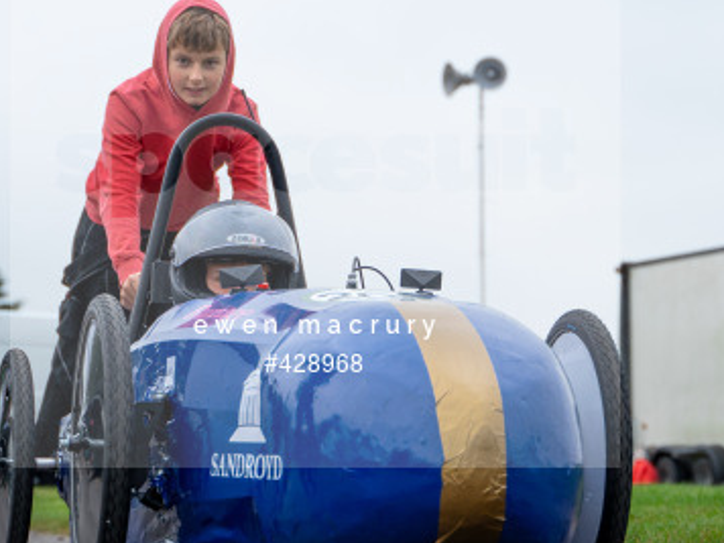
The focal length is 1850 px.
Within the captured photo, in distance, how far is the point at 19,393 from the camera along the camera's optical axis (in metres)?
6.79

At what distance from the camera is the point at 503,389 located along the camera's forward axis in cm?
495

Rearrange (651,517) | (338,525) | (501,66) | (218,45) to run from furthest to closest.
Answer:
(501,66)
(651,517)
(218,45)
(338,525)

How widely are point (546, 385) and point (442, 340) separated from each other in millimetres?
312

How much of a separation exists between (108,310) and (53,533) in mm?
7916

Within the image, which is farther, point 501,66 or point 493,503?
point 501,66

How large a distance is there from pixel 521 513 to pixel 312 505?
56 centimetres

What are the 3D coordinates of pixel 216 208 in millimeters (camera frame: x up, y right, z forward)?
(209, -482, 6105)

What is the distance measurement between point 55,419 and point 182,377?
5.60ft

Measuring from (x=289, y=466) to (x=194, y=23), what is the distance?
84.3 inches

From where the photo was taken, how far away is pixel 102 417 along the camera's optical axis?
5267 millimetres

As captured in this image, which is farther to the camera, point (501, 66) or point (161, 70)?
point (501, 66)

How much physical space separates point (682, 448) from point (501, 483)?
2062 centimetres

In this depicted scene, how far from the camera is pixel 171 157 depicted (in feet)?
19.8

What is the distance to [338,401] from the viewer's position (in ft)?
15.9

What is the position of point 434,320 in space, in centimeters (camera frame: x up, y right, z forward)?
(-13, 20, 509)

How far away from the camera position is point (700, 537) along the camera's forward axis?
8.03 m

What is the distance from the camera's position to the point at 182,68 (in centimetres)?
649

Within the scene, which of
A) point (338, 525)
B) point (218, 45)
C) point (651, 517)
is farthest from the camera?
point (651, 517)

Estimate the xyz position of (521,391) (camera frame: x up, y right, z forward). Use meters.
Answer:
(-0.32, 0.43, 4.99)

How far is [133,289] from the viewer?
6.13 metres

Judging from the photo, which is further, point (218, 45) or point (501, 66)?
point (501, 66)

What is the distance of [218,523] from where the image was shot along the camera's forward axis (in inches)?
205
